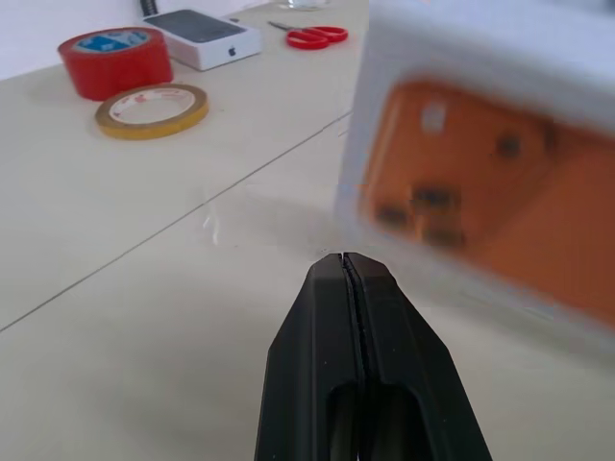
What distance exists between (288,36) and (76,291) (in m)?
0.446

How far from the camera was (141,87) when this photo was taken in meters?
0.409

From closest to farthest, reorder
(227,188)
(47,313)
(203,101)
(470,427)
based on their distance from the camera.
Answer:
(470,427) < (47,313) < (227,188) < (203,101)

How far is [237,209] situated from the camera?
0.854 ft

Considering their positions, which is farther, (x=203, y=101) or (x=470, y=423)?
(x=203, y=101)

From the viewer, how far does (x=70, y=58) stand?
39.7 centimetres

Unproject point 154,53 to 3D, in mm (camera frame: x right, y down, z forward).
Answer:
(-170, -200, 418)

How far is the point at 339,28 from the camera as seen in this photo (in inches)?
21.09

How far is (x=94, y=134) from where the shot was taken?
35.6 cm

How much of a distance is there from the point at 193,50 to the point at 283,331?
47.2 centimetres

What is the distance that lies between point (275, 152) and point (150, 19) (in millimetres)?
386

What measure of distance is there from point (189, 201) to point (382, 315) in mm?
229

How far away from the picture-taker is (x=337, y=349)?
6.1 centimetres

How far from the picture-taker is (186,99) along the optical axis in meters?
0.392

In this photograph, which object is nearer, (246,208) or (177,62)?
(246,208)

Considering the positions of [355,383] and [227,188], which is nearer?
[355,383]

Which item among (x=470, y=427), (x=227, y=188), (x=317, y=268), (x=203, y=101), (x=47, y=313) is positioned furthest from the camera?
(x=203, y=101)

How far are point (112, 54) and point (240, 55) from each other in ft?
0.504

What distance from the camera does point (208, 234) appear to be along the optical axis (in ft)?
0.800

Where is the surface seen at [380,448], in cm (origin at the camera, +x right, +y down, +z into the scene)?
(1.2, 3.6, 6.3)

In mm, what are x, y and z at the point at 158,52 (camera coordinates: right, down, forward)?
(-168, -203, 423)

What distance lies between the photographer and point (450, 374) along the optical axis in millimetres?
61
